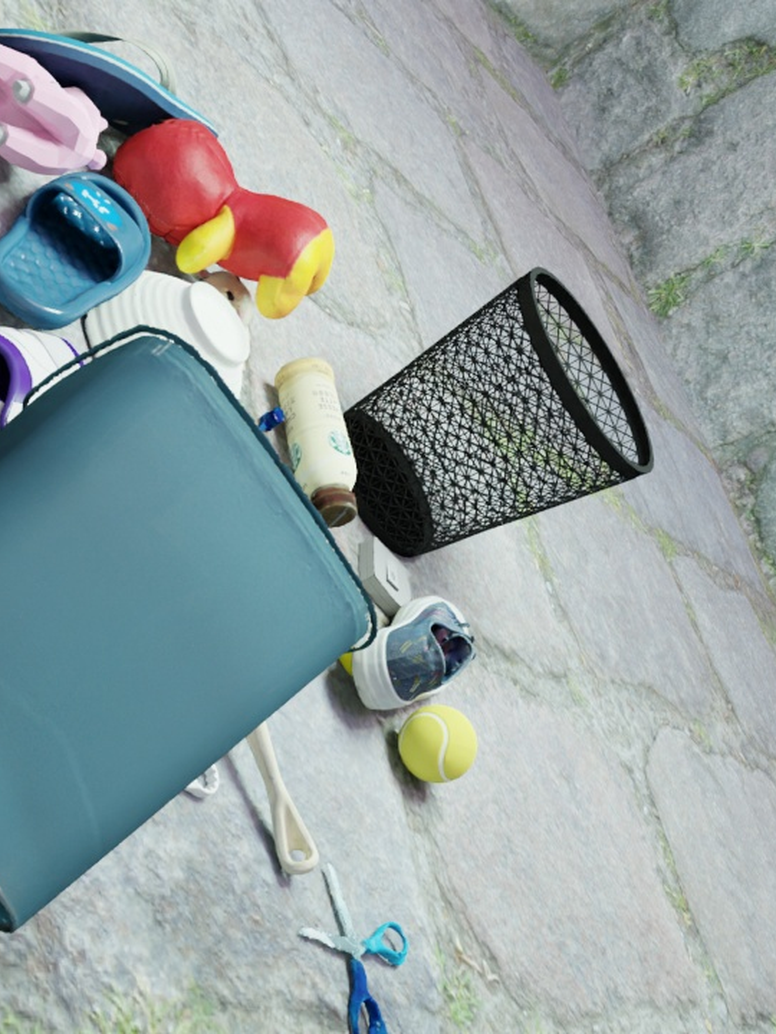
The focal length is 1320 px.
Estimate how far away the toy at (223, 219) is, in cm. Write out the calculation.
Opposite edges: (124, 142), (317, 291)
Physical size across the view ≈ 21.5 cm
Apparent size = √((317 − 124)² + (291 − 142)²) = 244 px
Depth = focal length × physical size / apparent size = 1320 × 21.5 / 244 = 116.3 cm
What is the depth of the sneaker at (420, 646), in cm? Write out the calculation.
Opposite edges: (361, 701), (462, 613)
Physical size across the view ≈ 11.6 cm
Apparent size = √((462 − 361)² + (701 − 613)²) = 134 px
Depth = focal length × physical size / apparent size = 1320 × 11.6 / 134 = 114.3 cm
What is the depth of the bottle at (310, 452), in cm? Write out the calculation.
Opposite edges: (296, 359), (339, 526)
Physical size across the view ≈ 15.8 cm
Apparent size = √((339 − 296)² + (526 − 359)²) = 172 px
Depth = focal length × physical size / apparent size = 1320 × 15.8 / 172 = 121.3 cm
